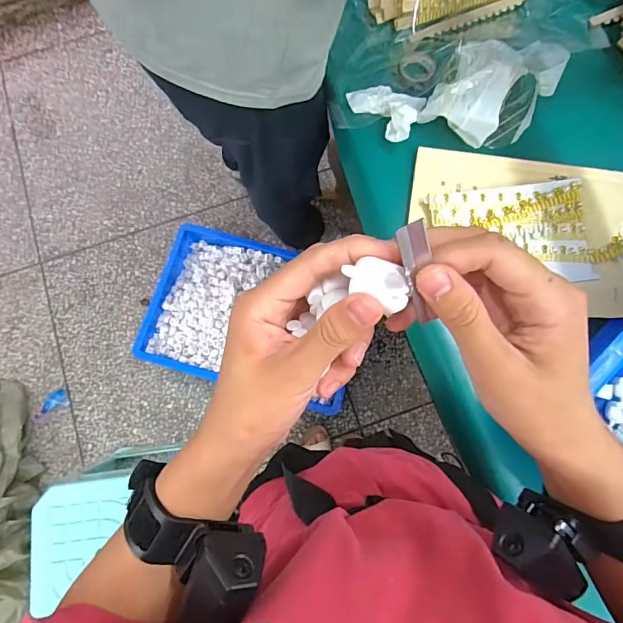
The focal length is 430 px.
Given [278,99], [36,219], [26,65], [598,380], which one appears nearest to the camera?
[598,380]

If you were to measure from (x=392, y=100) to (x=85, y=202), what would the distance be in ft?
3.97

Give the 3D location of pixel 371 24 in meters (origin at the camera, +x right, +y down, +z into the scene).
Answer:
(0.093, -0.444, 0.672)

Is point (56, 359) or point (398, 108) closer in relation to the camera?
point (398, 108)

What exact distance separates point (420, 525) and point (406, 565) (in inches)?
1.47

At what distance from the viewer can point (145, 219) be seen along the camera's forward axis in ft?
4.66

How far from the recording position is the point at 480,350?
0.621 ft

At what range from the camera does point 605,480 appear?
0.21 m

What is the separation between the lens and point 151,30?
499mm

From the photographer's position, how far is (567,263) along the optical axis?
1.864 ft

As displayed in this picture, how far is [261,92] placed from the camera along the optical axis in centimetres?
55.6

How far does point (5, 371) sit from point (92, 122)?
87.5 cm

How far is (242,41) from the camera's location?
48.8cm

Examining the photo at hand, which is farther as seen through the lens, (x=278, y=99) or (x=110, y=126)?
(x=110, y=126)

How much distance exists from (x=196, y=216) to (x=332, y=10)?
98.2 centimetres

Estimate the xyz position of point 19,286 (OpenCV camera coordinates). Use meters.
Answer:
(-0.927, -0.080, 1.377)

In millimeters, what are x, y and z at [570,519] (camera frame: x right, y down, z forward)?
(143, 115, 240)

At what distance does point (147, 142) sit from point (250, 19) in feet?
3.80

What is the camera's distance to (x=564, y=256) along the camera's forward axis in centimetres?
56.7

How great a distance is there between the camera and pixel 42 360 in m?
1.32

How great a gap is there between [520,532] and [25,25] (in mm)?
2139

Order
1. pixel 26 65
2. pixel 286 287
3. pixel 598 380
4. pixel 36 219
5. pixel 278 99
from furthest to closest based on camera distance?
pixel 26 65, pixel 36 219, pixel 278 99, pixel 598 380, pixel 286 287

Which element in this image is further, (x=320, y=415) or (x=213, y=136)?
(x=320, y=415)
